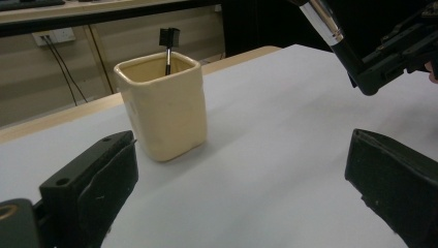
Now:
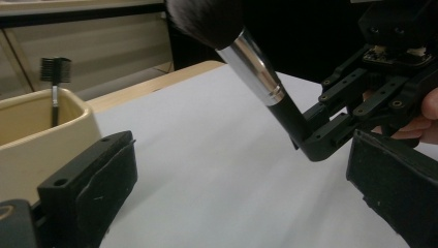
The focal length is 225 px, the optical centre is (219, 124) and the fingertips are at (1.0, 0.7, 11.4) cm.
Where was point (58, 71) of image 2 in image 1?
[171, 38]
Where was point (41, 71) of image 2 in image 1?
[159, 39]
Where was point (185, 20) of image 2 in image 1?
out of view
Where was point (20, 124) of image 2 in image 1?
[144, 77]
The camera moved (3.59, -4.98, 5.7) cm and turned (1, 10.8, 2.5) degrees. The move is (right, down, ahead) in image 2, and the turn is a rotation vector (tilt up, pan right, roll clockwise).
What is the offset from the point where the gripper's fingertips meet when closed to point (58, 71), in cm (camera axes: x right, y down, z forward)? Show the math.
Match in image 1: (171, 38)
Lens distortion: small
With the camera's turn undone = (171, 38) rotated by (-1, -10.8, -2.5) degrees = (121, 41)
Disparity in x = 121 - 58 = 63 px
Pixels from centre = 121 - 219 = -98 px
Depth = (focal length * move right - pixels from centre * move ahead) / disparity = (225 * 3.59 - (-98) * 5.7) / 63 = (807.75 - (-558.6)) / 63 = 1366.35 / 63 = 21.7 cm
Right of the camera ~ -15.7 cm
Down from the camera ~ -5.1 cm
From the fingertips = (right, down, depth) - fingertips = (-15.7, -5.1, 21.7) - (1.0, 0.7, 11.4) = (-16.7, -5.8, 10.3) cm
Between the fingers? no
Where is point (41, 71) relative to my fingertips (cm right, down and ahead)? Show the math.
Match in image 1: (159, 39)
Lens distortion: small
With the camera's turn undone = (159, 39) rotated by (-1, -10.8, -2.5) degrees = (107, 41)
Disparity in x = 107 - 41 = 66 px
Pixels from centre = 107 - 219 = -112 px
Depth = (focal length * move right - pixels from centre * move ahead) / disparity = (225 * 3.59 - (-112) * 5.7) / 66 = (807.75 - (-638.4)) / 66 = 1446.15 / 66 = 21.9 cm
Right of the camera ~ -17.5 cm
Down from the camera ~ -5.2 cm
From the fingertips = (right, down, depth) - fingertips = (-17.5, -5.2, 21.9) - (1.0, 0.7, 11.4) = (-18.5, -5.9, 10.5) cm
Between the fingers? no
